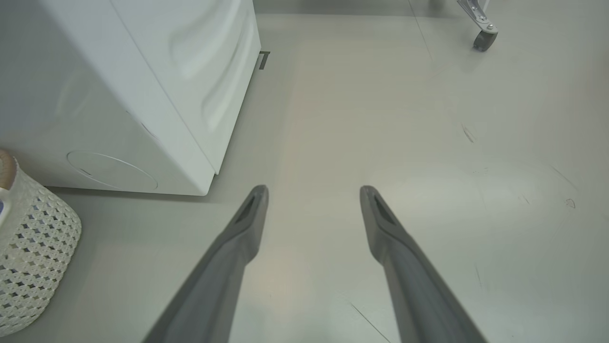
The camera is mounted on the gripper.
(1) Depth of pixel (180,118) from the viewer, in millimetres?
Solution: 291 mm.
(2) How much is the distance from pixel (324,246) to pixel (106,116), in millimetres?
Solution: 299 mm.
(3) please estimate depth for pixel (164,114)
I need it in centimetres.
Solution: 26 cm.
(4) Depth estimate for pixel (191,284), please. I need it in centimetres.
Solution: 6 cm.
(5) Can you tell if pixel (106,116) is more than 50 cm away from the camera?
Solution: No.
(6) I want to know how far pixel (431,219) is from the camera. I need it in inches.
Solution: 14 in.
